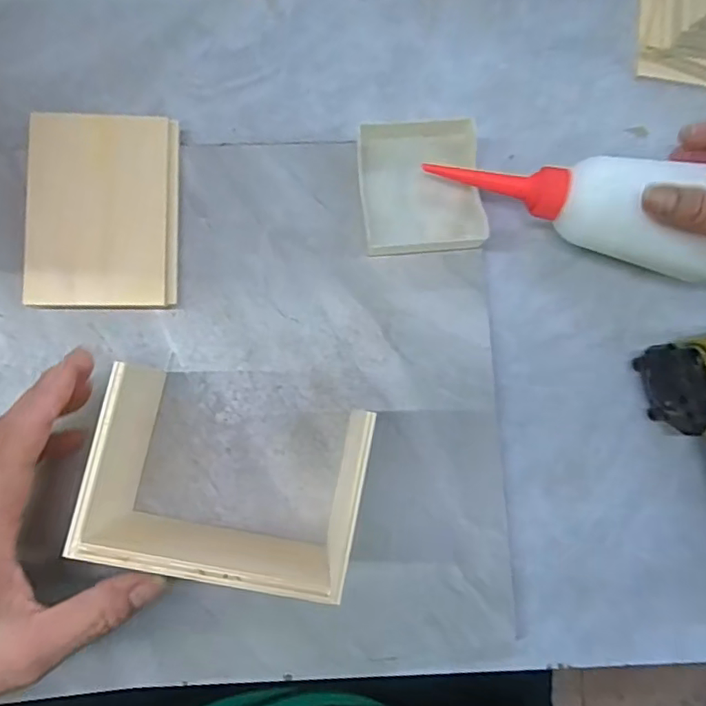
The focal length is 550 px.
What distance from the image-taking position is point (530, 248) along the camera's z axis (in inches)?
13.73

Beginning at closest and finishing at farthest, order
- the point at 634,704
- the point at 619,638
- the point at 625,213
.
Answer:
the point at 625,213 → the point at 619,638 → the point at 634,704

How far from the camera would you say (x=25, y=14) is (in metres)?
0.33

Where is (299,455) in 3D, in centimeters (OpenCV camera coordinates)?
(-3.0, 5.9, 31.4)

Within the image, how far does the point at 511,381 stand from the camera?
336mm

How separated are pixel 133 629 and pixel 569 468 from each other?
0.867 ft

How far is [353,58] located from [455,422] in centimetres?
23.6

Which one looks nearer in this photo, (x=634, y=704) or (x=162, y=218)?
(x=162, y=218)

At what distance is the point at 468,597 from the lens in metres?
0.31

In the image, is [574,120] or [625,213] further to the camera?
[574,120]

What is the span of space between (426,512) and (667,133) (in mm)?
289

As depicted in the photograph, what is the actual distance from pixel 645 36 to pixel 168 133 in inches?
12.15

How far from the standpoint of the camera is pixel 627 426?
342 mm

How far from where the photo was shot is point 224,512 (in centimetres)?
30.7

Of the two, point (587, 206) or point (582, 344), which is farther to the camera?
point (582, 344)

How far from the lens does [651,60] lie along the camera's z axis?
0.36m

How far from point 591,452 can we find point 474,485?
79 mm

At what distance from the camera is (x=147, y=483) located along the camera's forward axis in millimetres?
304

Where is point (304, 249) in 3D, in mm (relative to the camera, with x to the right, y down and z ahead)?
(-29, -61, 326)

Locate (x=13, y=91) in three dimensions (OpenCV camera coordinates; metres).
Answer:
(-0.199, -0.153, 0.321)

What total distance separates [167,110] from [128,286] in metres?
0.12

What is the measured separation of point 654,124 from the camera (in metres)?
0.36

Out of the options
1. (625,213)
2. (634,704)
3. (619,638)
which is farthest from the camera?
(634,704)
